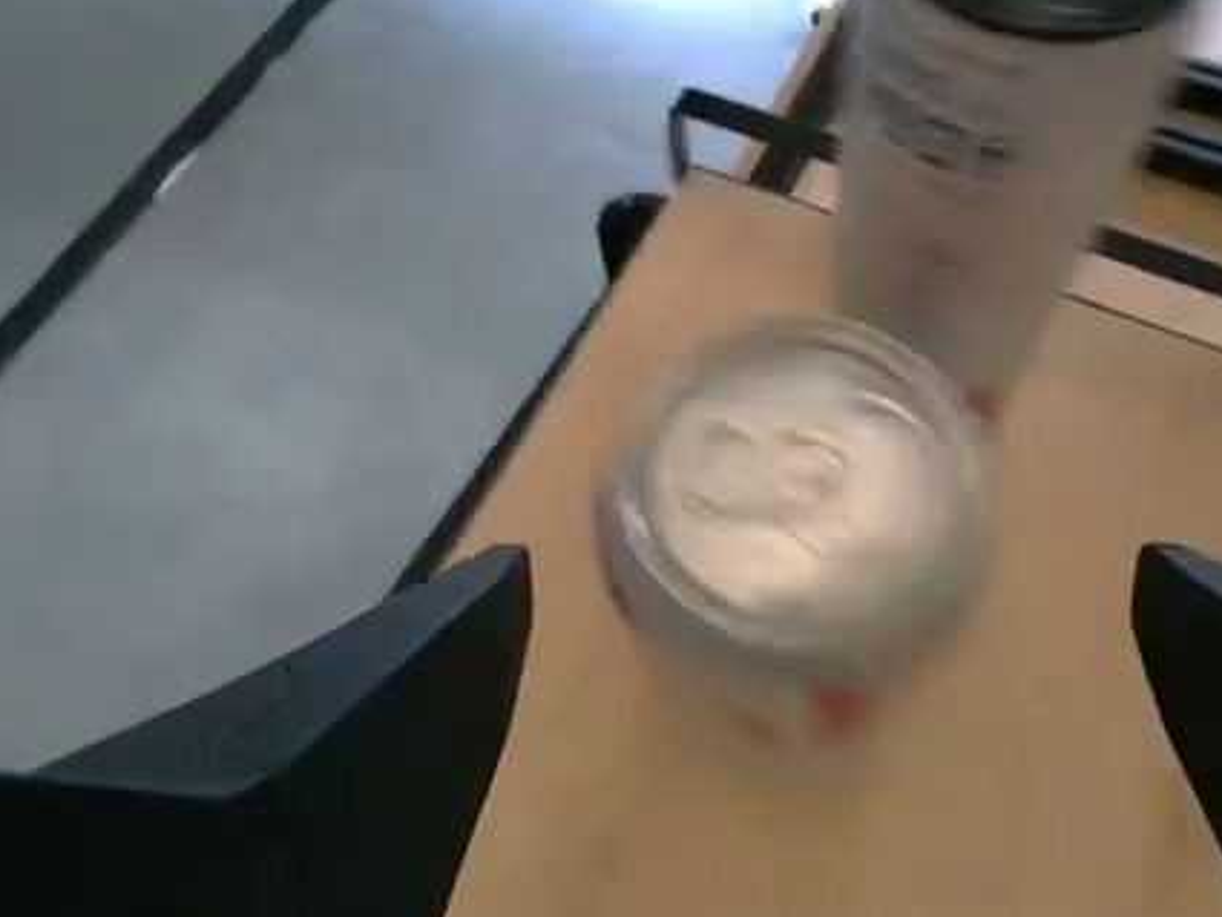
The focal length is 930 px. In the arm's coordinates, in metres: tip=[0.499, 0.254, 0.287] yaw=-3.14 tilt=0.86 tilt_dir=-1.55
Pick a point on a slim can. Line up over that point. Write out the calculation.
Slim can: at (1002, 139)
Going straight down, the gripper lands at: (779, 833)
Error right in the image ≈ 0.032 m
Error up in the image ≈ 0.076 m
Image right, in the arm's axes = (cos(yaw), sin(yaw)) = (cos(-3.14), sin(-3.14)) = (-1.000, -0.002)
Image up, in the arm's axes = (-sin(yaw), cos(yaw)) = (0.002, -1.000)
Move = error right × image right + error up × image up = 0.032 × (-1.000, -0.002) + 0.076 × (0.002, -1.000) = (-0.032, -0.076) m
Target = tip + move = (0.499, 0.254) + (-0.032, -0.076) = (0.467, 0.178) m
Length of the move = √((-0.032)² + (-0.076)²) = 0.082 m
Lined up before moving (within 0.02 m)? 0.082 ≥ 0.02, so no
